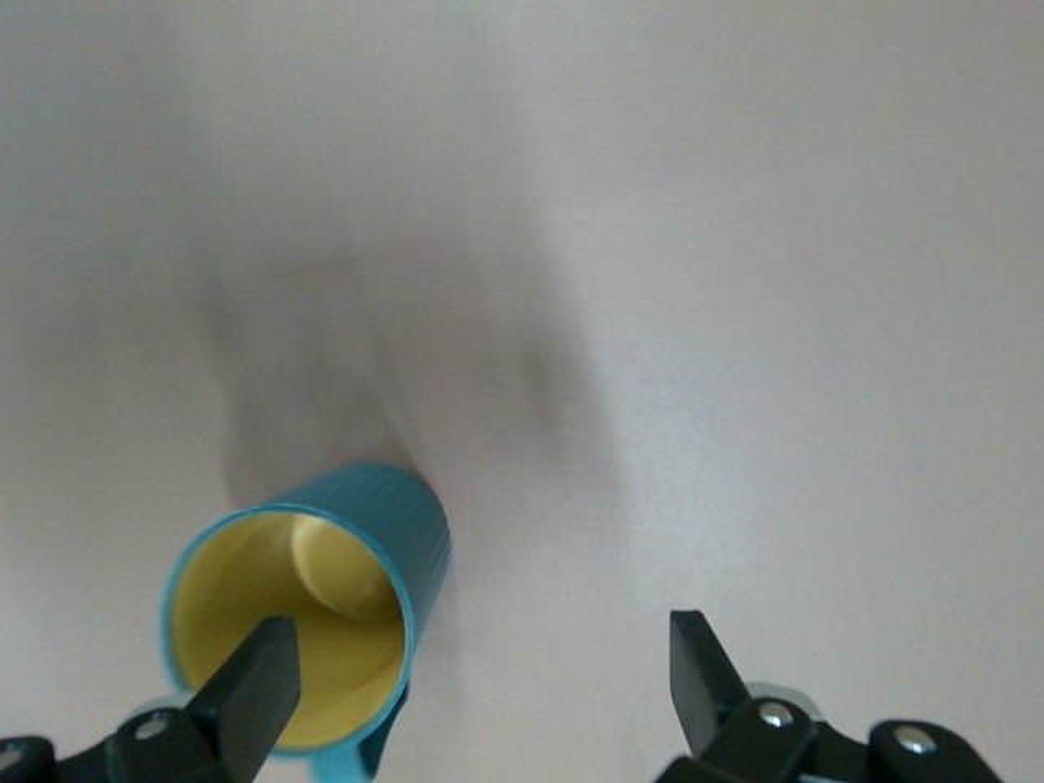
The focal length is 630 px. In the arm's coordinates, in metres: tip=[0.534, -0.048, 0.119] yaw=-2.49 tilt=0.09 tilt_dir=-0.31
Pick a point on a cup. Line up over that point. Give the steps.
Cup: pixel (405, 524)
Spot straight below the gripper: (513, 514)
Gap right in the picture: about -0.036 m
Gap up in the picture: about 0.009 m
Picture right, in the arm's axes = (cos(yaw), sin(yaw)) = (cos(-2.49), sin(-2.49)) = (-0.795, -0.606)
Picture up, in the arm's axes = (-sin(yaw), cos(yaw)) = (0.606, -0.795)
Move = gap right * picture right + gap up * picture up = -0.036 * (-0.795, -0.606) + 0.009 * (0.606, -0.795) = (0.034, 0.015) m
Target = tip + move = (0.534, -0.048) + (0.034, 0.015) = (0.568, -0.033) m
Length of the move = sqrt(0.034^2 + 0.015^2) = 0.037 m
Lined up before the move (within 0.02 m)? 0.037 >= 0.02, so no
